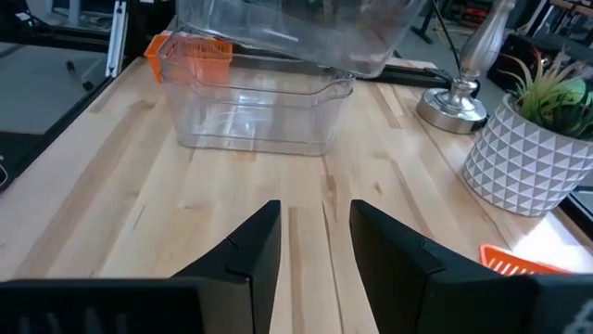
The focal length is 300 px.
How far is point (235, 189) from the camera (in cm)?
38.3
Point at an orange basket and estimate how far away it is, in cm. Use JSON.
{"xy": [497, 259], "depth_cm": 28.7}
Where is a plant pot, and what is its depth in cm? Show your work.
Position in the image: (528, 163)
Edges: (502, 208), (548, 129)
Span in the image = sqrt((548 - 502)^2 + (208 - 129)^2) = 91 px
Physical span ≈ 12.0 cm
Depth = focal length * physical span / span in the image = 300 * 12.0 / 91 = 39.6 cm
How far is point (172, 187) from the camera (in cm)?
37.1
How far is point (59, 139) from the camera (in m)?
0.413
